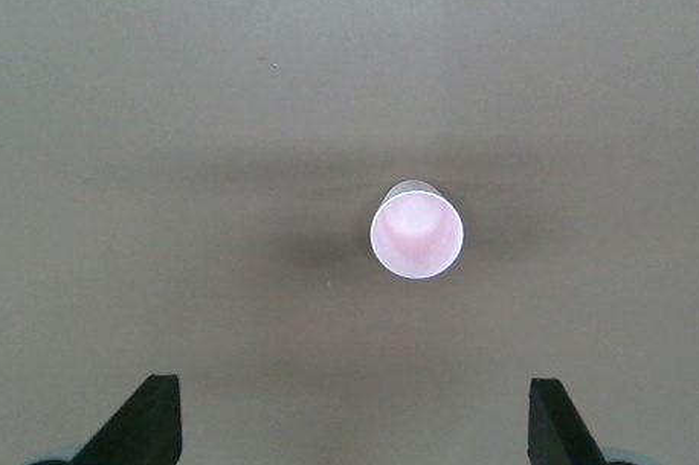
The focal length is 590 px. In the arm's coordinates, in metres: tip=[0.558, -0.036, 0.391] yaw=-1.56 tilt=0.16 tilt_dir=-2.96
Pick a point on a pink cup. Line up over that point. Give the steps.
Pink cup: pixel (415, 229)
Going straight down, the gripper lands at: (372, 132)
Gap right in the image ≈ 0.038 m
Gap up in the image ≈ -0.091 m
Image right, in the arm's axes = (cos(yaw), sin(yaw)) = (cos(-1.56), sin(-1.56)) = (0.011, -1.000)
Image up, in the arm's axes = (-sin(yaw), cos(yaw)) = (1.000, 0.011)
Move = gap right * image right + gap up * image up = 0.038 * (0.011, -1.000) + (-0.091) * (1.000, 0.011) = (-0.091, -0.039) m
Target = tip + move = (0.558, -0.036) + (-0.091, -0.039) = (0.467, -0.075) m
Distance to move = sqrt((-0.091)^2 + (-0.039)^2) = 0.099 m
Lined up to begin with (within 0.02 m)? 0.099 >= 0.02, so no
